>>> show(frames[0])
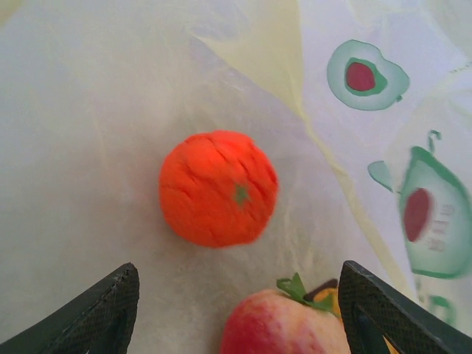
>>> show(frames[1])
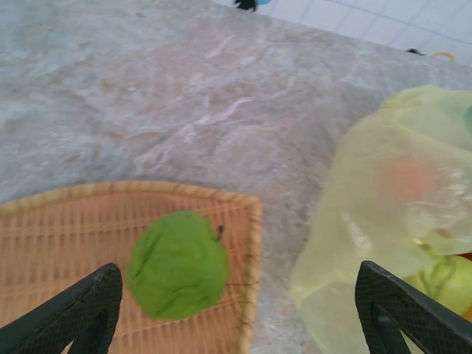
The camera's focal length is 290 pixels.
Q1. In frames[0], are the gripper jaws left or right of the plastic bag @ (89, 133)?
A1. right

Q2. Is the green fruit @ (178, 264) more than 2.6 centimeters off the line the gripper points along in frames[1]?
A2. yes

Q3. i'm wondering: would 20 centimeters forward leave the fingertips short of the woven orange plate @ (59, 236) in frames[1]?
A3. no

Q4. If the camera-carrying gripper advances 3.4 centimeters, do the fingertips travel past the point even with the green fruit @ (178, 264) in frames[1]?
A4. no

